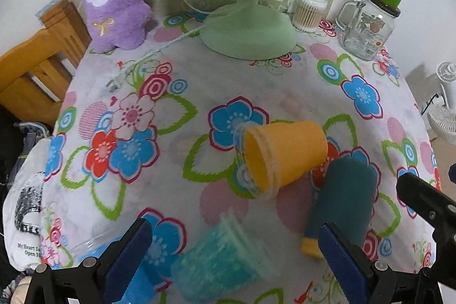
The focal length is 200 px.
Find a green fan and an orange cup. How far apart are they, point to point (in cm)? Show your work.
Green fan: pixel (252, 23), depth ~ 27.8 cm
Orange cup: pixel (279, 151), depth ~ 16.3 cm
Difference across the image ~ 22.6 cm
Depth difference = 27.8 - 16.3 = 11.5 cm
Distance = sqrt(difference across the image**2 + depth difference**2) = sqrt(22.6**2 + 11.5**2) = 25.4 cm
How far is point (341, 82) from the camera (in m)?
0.28
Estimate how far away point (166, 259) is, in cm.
19.5
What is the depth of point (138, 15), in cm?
24.3
